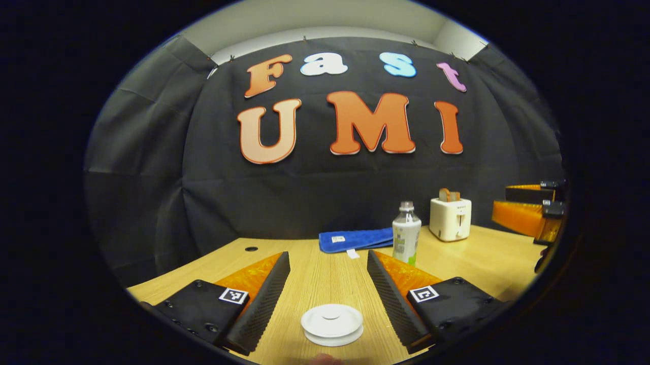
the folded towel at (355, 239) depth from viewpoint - 61.8 cm
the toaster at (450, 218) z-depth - 43.1 cm
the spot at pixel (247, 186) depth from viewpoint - 72.4 cm
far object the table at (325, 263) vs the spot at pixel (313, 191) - the spot at pixel (313, 191)
